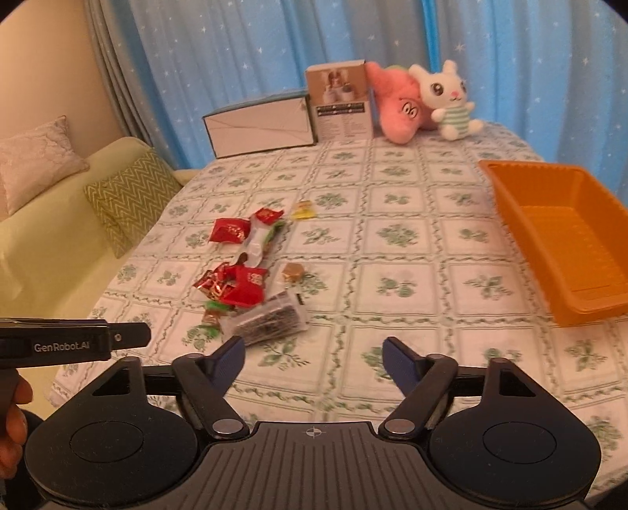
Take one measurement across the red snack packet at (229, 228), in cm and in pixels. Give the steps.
True span ≈ 3.3 cm
Edges: (229, 242), (230, 218)
Apparent span = √((230 - 229)² + (242 - 218)²) = 24 px
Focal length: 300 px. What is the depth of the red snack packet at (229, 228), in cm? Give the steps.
Depth = focal length × true span / apparent span = 300 × 3.3 / 24 = 41.2 cm
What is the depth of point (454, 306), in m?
0.265
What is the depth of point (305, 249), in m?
0.373
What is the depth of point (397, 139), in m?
0.553
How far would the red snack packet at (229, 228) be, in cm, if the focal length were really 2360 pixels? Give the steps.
Depth = focal length × true span / apparent span = 2360 × 3.3 / 24 = 324.5 cm
